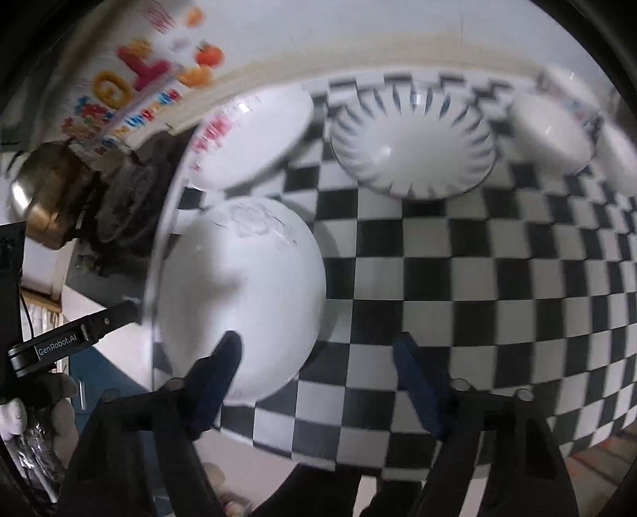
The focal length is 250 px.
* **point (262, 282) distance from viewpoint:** 25 cm
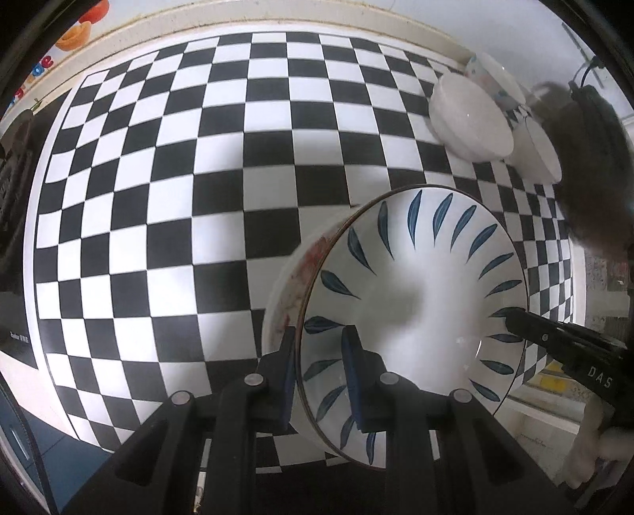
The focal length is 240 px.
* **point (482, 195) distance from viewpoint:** 26 cm
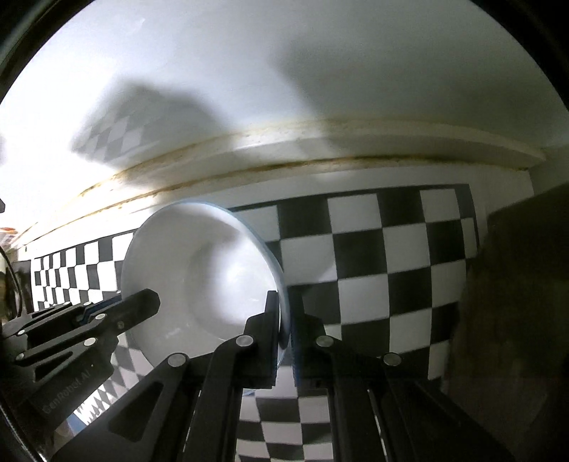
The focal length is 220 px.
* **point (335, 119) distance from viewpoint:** 13 cm
